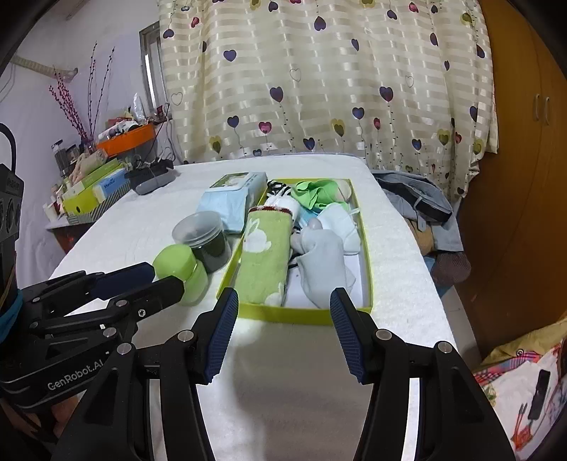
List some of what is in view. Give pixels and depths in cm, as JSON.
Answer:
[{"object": "towel roll", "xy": [264, 255], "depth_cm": 21.7}, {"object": "grey sock", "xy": [323, 266], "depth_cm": 20.3}, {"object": "white socks", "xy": [338, 223], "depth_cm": 25.4}]

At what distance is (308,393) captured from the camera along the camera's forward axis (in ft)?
0.492

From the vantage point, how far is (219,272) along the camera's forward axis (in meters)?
0.279

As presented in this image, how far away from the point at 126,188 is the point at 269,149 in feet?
1.881

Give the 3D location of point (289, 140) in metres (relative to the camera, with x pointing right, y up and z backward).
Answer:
(0.032, 0.386, -0.805)

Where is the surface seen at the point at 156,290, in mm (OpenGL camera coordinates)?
(-77, -33, -116)

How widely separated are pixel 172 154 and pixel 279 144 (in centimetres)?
49.5

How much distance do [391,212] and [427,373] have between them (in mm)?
334

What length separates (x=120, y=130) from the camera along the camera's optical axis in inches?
25.95

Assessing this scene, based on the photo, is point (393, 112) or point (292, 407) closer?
point (292, 407)

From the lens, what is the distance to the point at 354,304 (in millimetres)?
215

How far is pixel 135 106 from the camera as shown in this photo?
0.712 metres

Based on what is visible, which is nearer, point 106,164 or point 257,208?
point 257,208

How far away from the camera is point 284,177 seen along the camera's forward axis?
500mm

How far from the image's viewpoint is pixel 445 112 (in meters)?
0.586

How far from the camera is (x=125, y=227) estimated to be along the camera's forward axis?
41.8cm

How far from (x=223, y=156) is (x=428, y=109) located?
850 mm

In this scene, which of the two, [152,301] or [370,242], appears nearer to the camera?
[152,301]
